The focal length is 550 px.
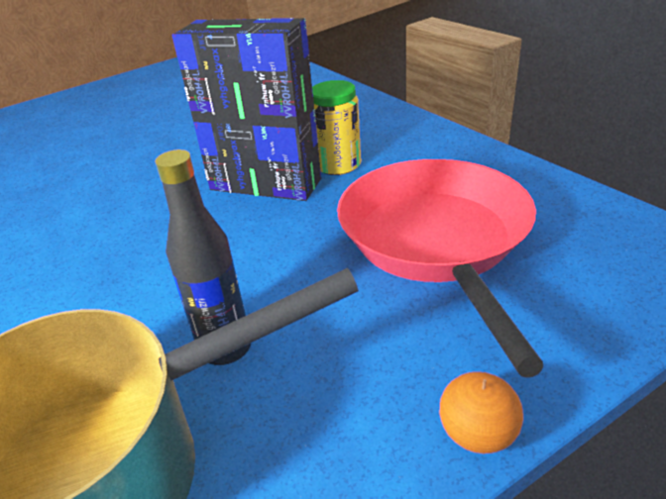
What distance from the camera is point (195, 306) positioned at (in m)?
0.528

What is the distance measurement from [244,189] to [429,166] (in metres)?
0.279

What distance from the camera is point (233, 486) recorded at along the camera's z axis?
1.540 feet

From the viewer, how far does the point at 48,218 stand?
845 mm

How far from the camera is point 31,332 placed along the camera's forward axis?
486mm

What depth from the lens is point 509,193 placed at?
0.739 metres

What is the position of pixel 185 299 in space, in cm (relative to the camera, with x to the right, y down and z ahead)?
(-14.3, 4.9, 52.8)

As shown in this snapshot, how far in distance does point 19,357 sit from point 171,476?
190 mm

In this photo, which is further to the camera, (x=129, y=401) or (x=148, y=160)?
(x=148, y=160)

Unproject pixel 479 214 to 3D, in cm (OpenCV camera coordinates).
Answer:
(19.5, -4.7, 75.6)

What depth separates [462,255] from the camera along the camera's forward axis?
68.9 centimetres

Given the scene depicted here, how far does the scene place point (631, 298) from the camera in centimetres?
61.8

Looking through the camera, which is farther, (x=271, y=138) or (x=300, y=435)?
(x=271, y=138)

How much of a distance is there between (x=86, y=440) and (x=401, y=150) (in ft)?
2.103

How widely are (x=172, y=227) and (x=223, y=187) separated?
14.93 inches

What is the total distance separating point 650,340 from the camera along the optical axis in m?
0.570
